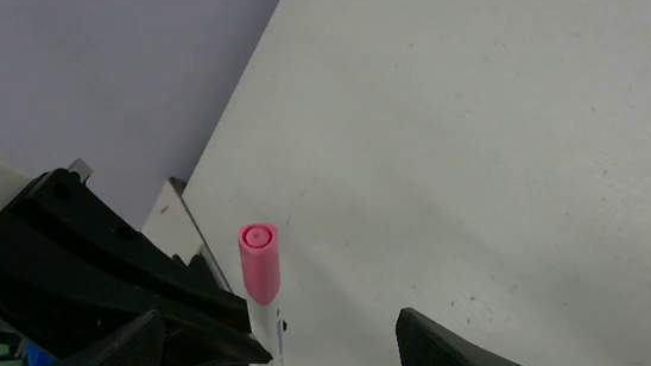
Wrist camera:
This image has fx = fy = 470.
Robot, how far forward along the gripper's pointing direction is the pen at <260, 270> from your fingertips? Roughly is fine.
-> 15 mm
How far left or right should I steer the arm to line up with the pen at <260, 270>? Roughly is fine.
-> left 7 mm
